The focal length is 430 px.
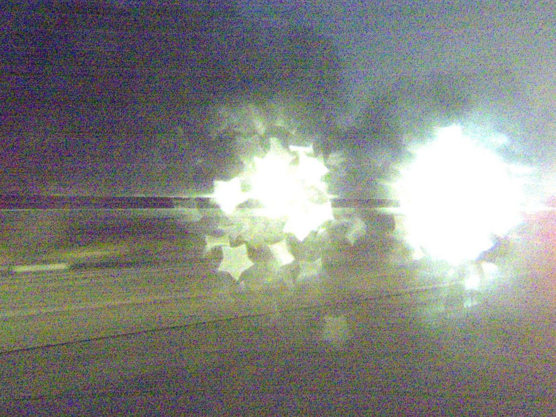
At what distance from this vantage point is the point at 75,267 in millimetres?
8327

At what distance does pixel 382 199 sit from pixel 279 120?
38.6 meters

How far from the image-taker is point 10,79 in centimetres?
3325

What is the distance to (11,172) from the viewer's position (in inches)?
1047

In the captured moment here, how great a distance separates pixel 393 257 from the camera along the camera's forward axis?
9.69 meters

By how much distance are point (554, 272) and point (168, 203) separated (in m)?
9.25

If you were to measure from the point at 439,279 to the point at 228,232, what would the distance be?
5.53m

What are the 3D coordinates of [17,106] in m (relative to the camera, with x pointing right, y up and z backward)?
(-20.78, 7.82, -33.61)

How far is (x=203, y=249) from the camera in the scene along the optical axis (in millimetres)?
9827

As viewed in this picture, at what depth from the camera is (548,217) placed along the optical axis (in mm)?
19919

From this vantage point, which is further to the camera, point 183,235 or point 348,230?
point 348,230

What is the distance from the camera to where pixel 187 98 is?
34.2m

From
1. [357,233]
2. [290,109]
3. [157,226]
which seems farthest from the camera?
[290,109]

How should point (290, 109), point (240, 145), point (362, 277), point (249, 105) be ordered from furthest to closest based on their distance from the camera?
point (249, 105)
point (290, 109)
point (240, 145)
point (362, 277)

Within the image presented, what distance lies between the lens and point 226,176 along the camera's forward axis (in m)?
42.1

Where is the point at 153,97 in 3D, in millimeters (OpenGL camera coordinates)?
(-9877, 8495, -33636)

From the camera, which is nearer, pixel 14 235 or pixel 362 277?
pixel 362 277

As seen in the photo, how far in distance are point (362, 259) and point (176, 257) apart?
13.5 ft

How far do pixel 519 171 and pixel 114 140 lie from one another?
30854 millimetres

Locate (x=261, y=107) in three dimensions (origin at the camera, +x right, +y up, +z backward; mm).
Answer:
(-71, 402, -1762)

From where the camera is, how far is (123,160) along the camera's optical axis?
34100 millimetres

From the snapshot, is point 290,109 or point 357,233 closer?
point 357,233

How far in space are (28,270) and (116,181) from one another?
2639 centimetres
